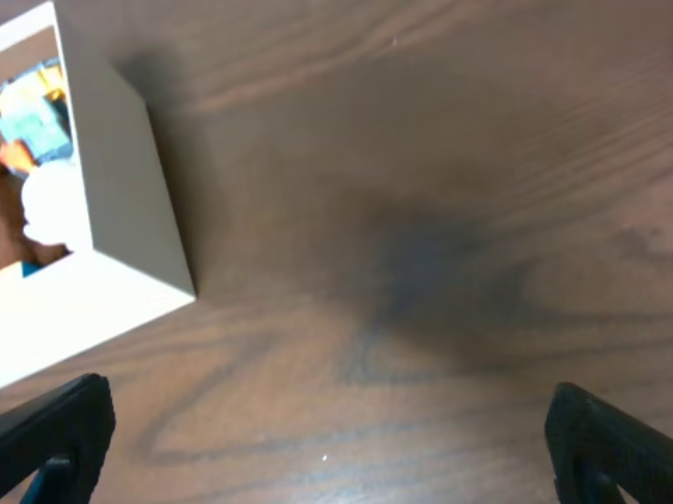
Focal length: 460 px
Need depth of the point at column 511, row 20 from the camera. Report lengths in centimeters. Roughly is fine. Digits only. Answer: 32
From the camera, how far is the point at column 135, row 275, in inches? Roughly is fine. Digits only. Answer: 9
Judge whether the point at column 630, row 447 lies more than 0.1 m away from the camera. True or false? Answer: False
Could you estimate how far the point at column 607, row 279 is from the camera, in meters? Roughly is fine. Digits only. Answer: 0.25
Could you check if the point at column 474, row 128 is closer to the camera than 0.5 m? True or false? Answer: True
